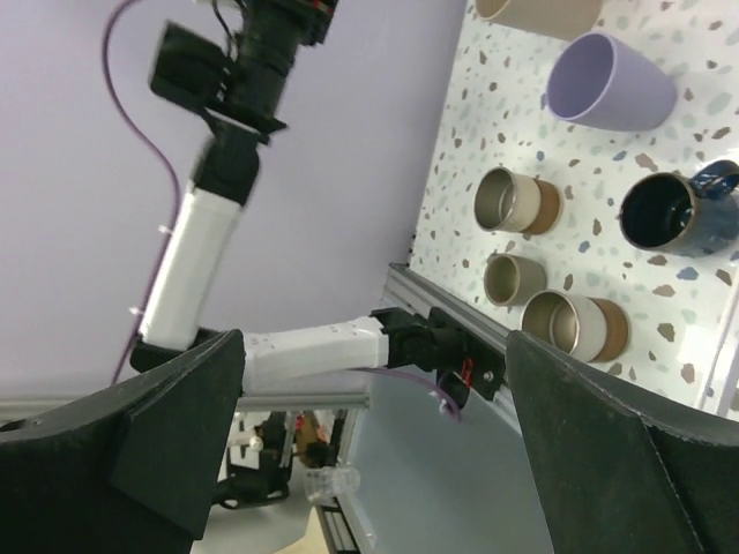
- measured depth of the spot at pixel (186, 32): 42 centimeters
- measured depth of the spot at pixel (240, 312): 84 centimeters
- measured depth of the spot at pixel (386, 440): 90 centimeters
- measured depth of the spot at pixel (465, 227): 73 centimeters
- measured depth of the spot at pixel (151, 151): 70 centimeters
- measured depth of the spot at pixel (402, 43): 80 centimeters
